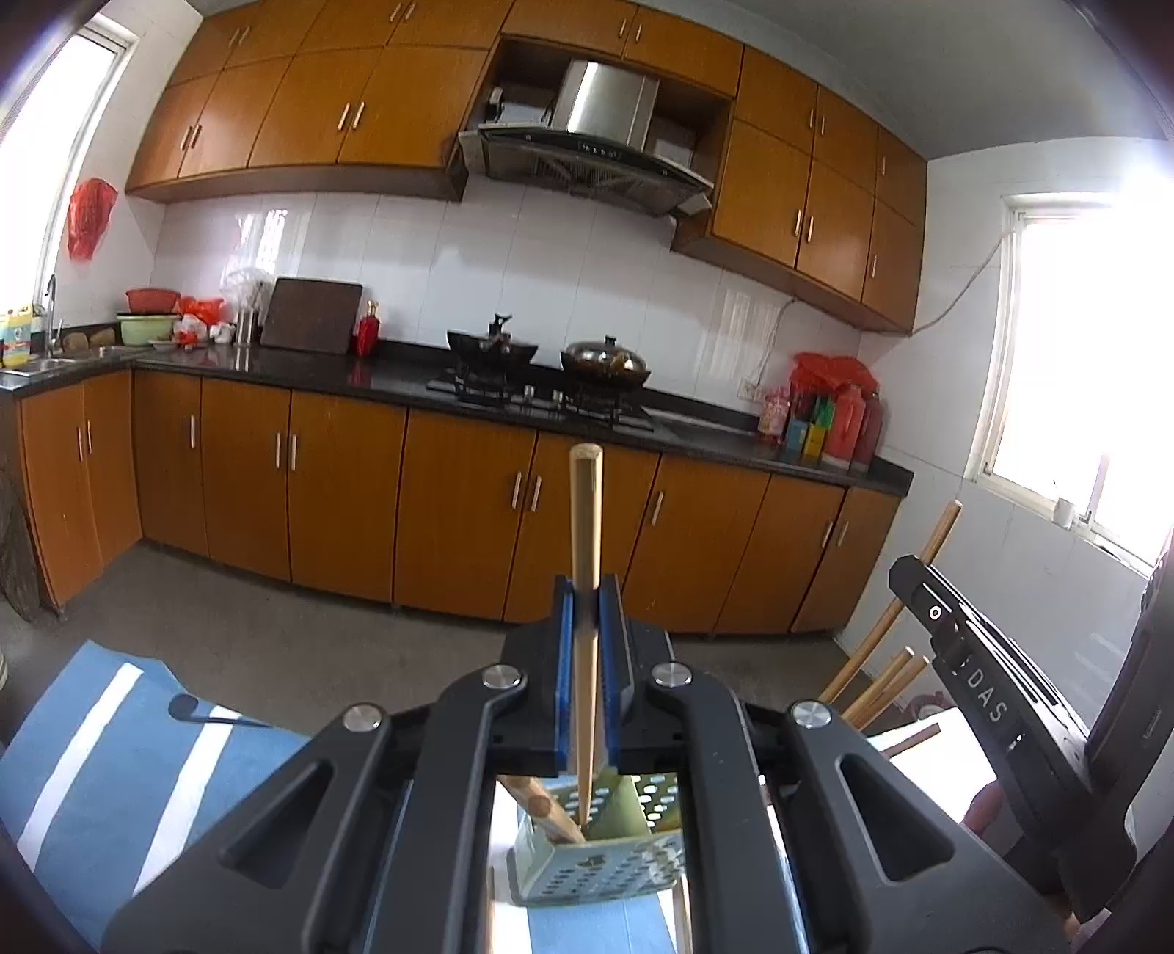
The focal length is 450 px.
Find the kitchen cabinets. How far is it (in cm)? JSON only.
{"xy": [456, 507], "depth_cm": 128.9}
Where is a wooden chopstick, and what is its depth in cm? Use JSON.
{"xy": [585, 588], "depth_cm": 11.4}
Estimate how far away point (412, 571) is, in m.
1.334
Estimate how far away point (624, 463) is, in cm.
132.9
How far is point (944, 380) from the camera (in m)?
1.405
